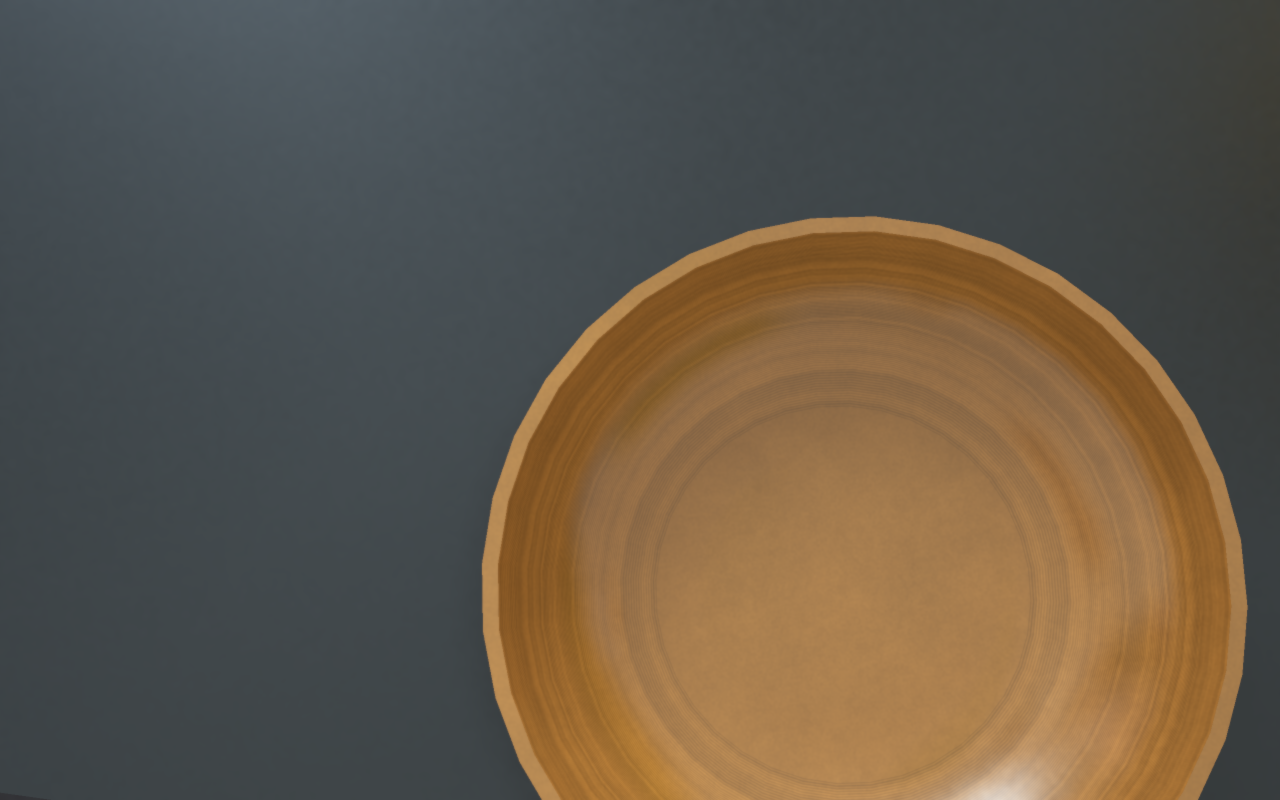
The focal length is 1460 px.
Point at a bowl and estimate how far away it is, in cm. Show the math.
Pixel: (862, 538)
Endpoints: (491, 508), (1231, 508)
Size in pixels = 1231 - 491 = 740 px
Physical size ≈ 14.0 cm
Distance from the camera = focal length × physical size / size in pixels = 1460 × 14.0 / 740 = 27.6 cm
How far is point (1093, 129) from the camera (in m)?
0.32
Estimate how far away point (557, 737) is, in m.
0.28
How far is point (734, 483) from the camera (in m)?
0.31
